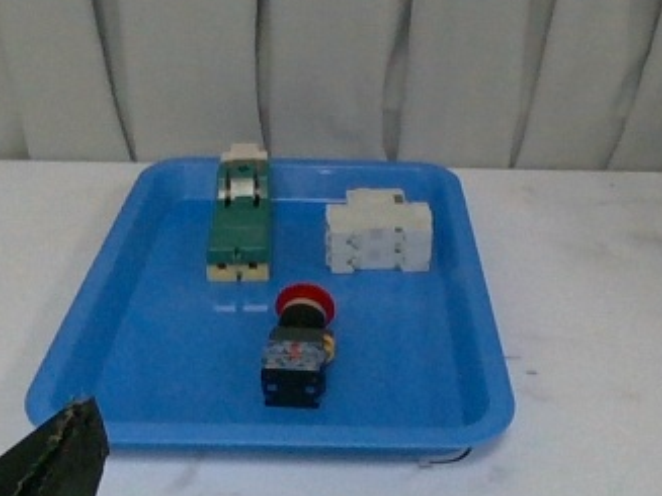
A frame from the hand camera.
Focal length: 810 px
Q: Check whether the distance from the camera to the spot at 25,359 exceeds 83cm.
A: no
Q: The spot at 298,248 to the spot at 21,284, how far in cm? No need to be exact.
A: 20cm
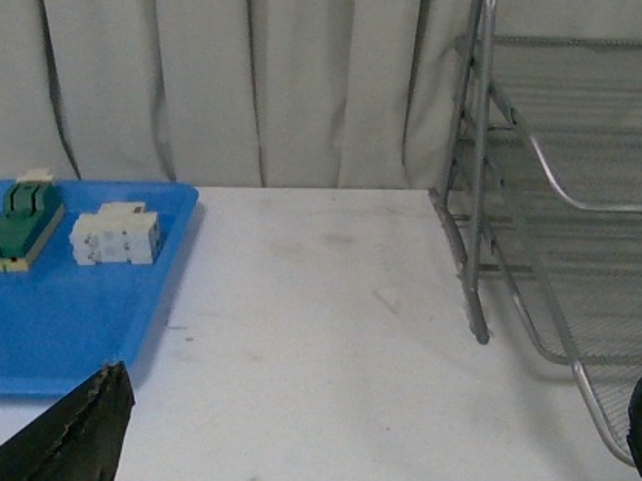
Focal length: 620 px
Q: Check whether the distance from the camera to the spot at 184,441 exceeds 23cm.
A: yes
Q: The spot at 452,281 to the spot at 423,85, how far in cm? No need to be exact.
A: 23cm
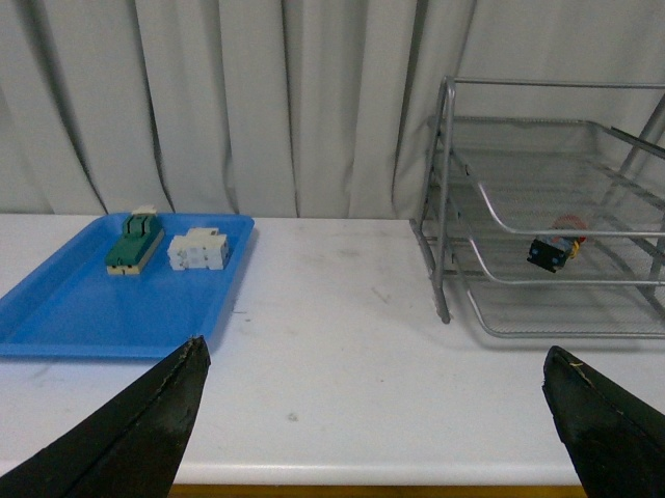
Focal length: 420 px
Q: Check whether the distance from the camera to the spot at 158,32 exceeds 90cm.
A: no
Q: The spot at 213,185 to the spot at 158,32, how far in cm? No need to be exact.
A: 24cm
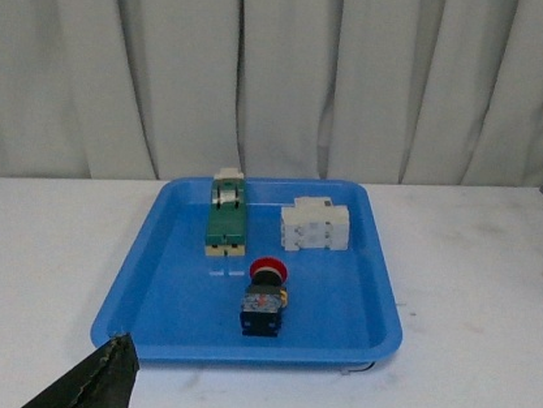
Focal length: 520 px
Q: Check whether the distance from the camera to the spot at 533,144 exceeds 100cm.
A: no
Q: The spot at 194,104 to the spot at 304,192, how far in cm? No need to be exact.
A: 18cm
